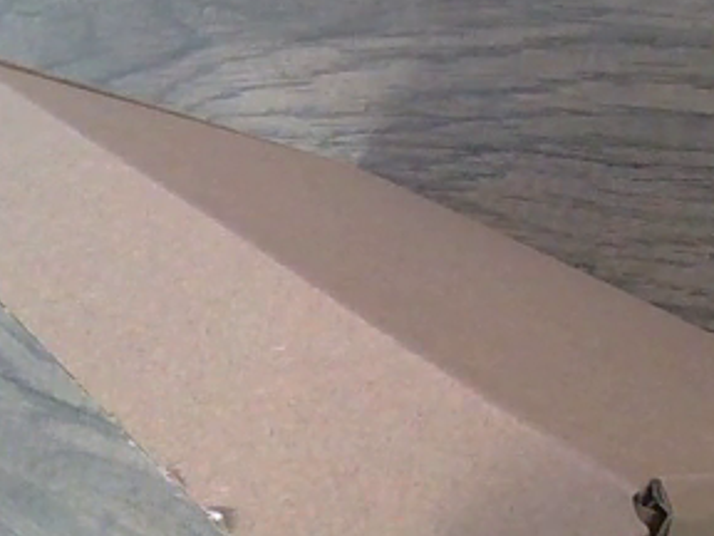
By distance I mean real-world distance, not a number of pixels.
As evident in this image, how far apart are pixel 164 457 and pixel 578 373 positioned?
56 mm

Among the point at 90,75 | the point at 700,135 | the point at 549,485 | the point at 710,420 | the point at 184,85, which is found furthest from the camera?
the point at 90,75

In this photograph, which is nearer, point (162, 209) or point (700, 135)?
point (162, 209)

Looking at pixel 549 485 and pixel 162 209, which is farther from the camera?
pixel 162 209

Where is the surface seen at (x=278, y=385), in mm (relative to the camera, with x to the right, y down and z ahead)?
(-9, 15, 121)

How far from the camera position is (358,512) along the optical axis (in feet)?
0.343

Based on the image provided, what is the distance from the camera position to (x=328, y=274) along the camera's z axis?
0.138 m

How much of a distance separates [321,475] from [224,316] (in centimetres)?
3.2

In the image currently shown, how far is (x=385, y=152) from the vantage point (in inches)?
12.43

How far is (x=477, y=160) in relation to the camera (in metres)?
0.288

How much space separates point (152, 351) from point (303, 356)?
2.4 cm

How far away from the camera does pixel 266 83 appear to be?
0.365 metres

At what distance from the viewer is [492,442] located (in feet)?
0.337

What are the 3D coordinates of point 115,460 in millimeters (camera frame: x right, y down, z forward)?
(-94, 76, 393)

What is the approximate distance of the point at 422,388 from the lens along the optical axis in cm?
11.1

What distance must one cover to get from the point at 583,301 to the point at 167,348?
0.321 feet

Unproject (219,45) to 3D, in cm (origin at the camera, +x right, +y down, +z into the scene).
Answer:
(-5.2, -8.6, 39.0)

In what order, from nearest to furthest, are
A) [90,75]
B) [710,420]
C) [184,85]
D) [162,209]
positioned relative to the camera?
[710,420] → [162,209] → [184,85] → [90,75]

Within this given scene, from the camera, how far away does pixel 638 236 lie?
24.6cm

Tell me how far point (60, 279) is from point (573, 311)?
0.299ft

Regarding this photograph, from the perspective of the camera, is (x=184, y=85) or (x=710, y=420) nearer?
(x=710, y=420)

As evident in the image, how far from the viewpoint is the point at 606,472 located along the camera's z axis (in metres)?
0.096

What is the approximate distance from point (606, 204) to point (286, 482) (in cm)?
16.6
